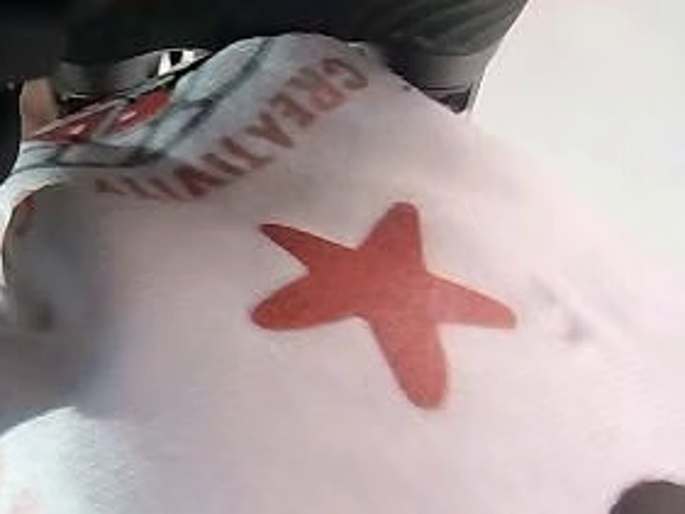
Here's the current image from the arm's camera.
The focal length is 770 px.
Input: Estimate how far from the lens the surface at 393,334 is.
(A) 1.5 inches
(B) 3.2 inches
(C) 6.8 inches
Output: (B) 3.2 inches
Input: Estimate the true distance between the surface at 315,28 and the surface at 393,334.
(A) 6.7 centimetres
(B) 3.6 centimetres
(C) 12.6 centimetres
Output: (B) 3.6 centimetres
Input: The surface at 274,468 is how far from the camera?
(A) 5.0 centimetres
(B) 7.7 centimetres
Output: (B) 7.7 centimetres
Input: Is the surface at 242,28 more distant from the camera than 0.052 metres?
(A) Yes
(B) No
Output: (A) Yes
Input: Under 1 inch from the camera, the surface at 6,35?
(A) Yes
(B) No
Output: (B) No
